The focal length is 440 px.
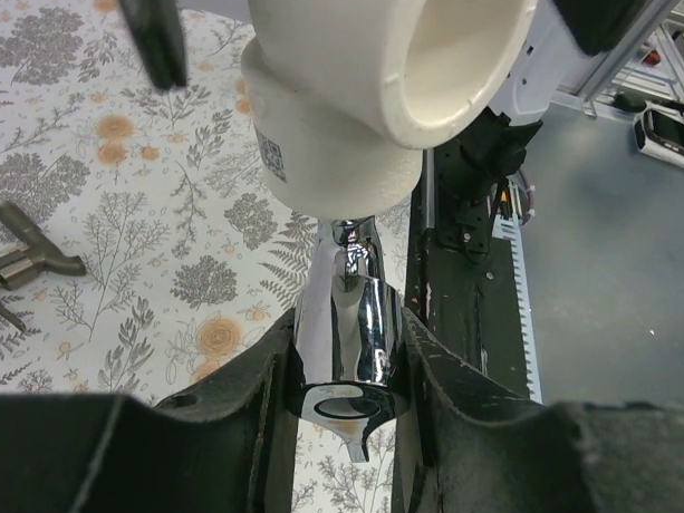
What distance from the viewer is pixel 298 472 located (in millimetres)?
368

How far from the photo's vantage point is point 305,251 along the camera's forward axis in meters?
0.48

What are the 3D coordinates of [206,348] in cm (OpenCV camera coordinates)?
(-12.4, 8.5, 40.6)

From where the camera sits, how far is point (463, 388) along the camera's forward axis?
0.08 metres

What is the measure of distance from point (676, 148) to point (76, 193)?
0.88 m

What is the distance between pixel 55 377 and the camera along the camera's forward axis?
36.7 centimetres

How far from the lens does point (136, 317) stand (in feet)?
1.33

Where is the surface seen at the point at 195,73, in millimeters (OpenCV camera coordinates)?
(-195, -246, 590)

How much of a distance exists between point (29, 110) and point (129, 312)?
0.28 m

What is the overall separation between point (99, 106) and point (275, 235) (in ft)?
0.88

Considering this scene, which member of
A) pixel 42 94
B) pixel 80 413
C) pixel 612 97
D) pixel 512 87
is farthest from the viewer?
pixel 612 97

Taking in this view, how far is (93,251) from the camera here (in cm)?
43.1

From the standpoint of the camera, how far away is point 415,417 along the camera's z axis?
10.0cm

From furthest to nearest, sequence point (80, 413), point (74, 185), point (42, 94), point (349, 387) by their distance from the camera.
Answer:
1. point (42, 94)
2. point (74, 185)
3. point (349, 387)
4. point (80, 413)

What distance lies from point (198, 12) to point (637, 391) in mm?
775

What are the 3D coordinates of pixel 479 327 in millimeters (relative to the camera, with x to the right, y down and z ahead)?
(151, 78, 474)

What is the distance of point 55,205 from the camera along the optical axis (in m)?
0.45

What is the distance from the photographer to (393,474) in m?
0.38

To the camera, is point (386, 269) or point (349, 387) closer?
point (349, 387)

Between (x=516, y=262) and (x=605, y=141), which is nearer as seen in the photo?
(x=516, y=262)

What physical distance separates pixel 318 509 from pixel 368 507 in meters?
0.04

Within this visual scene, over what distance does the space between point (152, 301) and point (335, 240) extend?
1.138 ft

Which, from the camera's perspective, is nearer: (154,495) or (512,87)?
(154,495)
